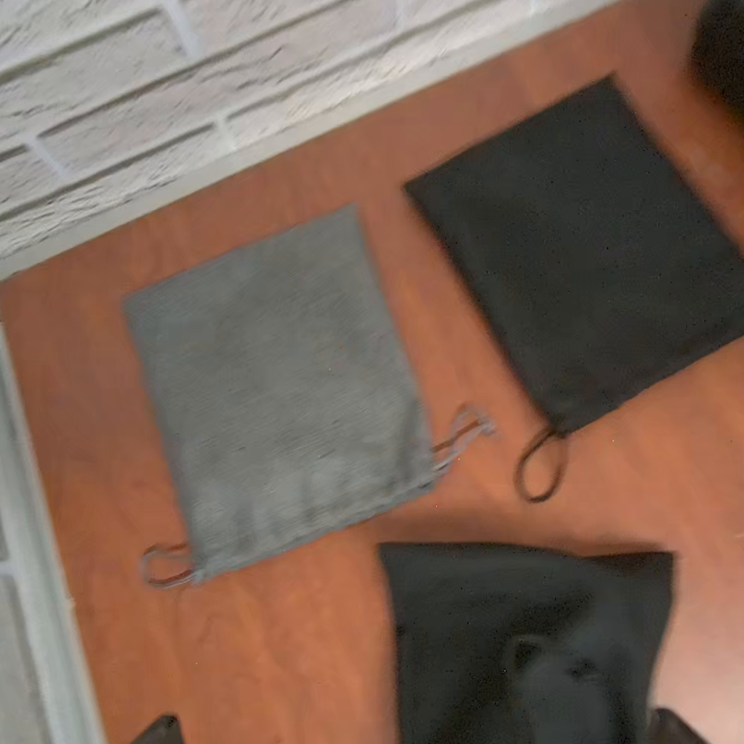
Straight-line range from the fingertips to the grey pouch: 0.328 m.
